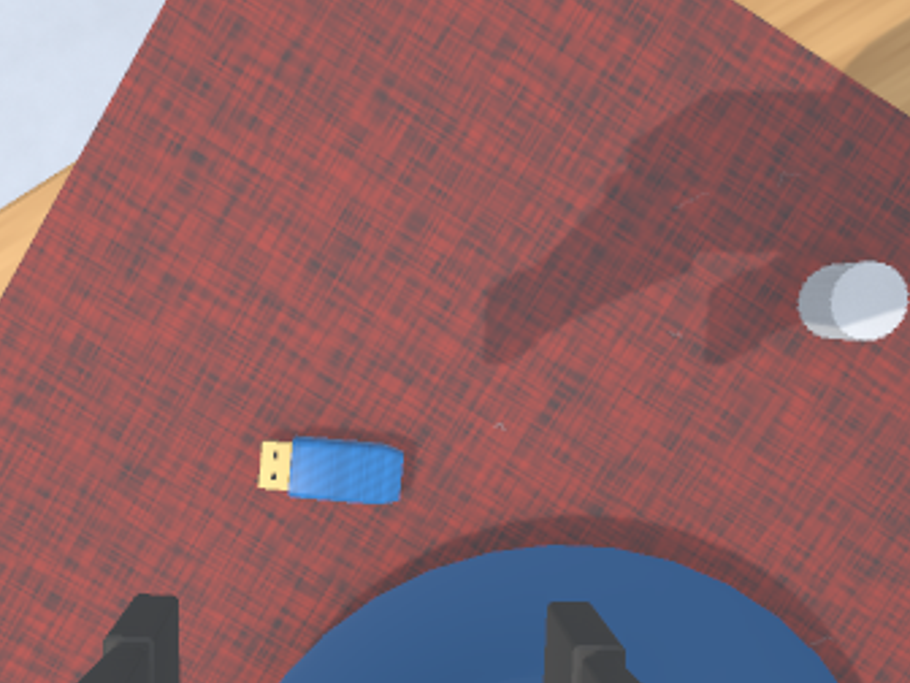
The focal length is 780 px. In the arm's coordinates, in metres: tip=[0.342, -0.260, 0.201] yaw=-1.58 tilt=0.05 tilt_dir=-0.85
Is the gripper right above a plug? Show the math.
Plug: at (331, 470)
Where the gripper would land: (344, 491)
Gap right in the picture ≈ -0.004 m
Gap up in the picture ≈ 0.006 m
Picture right, in the arm's axes = (cos(yaw), sin(yaw)) = (cos(-1.58), sin(-1.58)) = (-0.009, -1.000)
Picture up, in the arm's axes = (-sin(yaw), cos(yaw)) = (1.000, -0.009)
Move = gap right * picture right + gap up * picture up = -0.004 * (-0.009, -1.000) + 0.006 * (1.000, -0.009) = (0.006, 0.004) m
Target = tip + move = (0.342, -0.260) + (0.006, 0.004) = (0.348, -0.256) m
Length of the move = sqrt(0.006^2 + 0.004^2) = 0.007 m
Lined up (within 0.02 m)? 0.007 < 0.02, so yes
